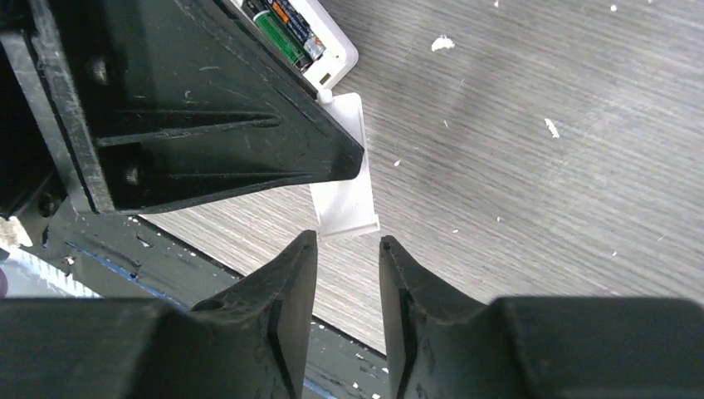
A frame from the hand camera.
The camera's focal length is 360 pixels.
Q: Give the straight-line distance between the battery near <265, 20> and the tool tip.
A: 4.5 inches
